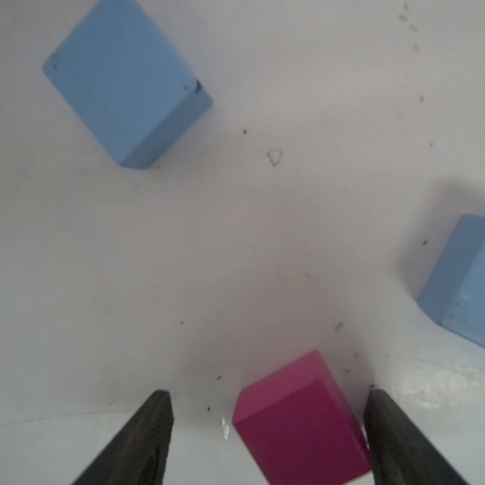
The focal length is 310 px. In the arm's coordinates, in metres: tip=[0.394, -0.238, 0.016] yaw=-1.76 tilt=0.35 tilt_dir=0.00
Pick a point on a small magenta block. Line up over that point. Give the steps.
Small magenta block: at (298, 430)
Going straight down, the gripper lands at: (271, 409)
Gap right in the image ≈ 0.008 m
Gap up in the image ≈ 0.002 m
Image right, in the arm's axes = (cos(yaw), sin(yaw)) = (cos(-1.76), sin(-1.76)) = (-0.188, -0.982)
Image up, in the arm's axes = (-sin(yaw), cos(yaw)) = (0.982, -0.188)
Move = gap right * image right + gap up * image up = 0.008 * (-0.188, -0.982) + 0.002 * (0.982, -0.188) = (0.000, -0.008) m
New position = tip + move = (0.394, -0.238) + (0.000, -0.008) = (0.394, -0.246) m
Distance to move = sqrt(0.000^2 + (-0.008)^2) = 0.008 m
Lined up before moving (within 0.02 m)? 0.008 < 0.02, so yes
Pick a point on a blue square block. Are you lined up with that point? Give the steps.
Blue square block: at (127, 76)
Going straight down, the gripper lands at: (271, 409)
Gap right in the image ≈ -0.034 m
Gap up in the image ≈ 0.089 m
Image right, in the arm's axes = (cos(yaw), sin(yaw)) = (cos(-1.76), sin(-1.76)) = (-0.188, -0.982)
Image up, in the arm's axes = (-sin(yaw), cos(yaw)) = (0.982, -0.188)
Move = gap right * image right + gap up * image up = -0.034 * (-0.188, -0.982) + 0.089 * (0.982, -0.188) = (0.094, 0.017) m
New position = tip + move = (0.394, -0.238) + (0.094, 0.017) = (0.488, -0.221) m
Distance to move = sqrt(0.094^2 + 0.017^2) = 0.096 m
Lined up (within 0.02 m)? 0.096 >= 0.02, so no
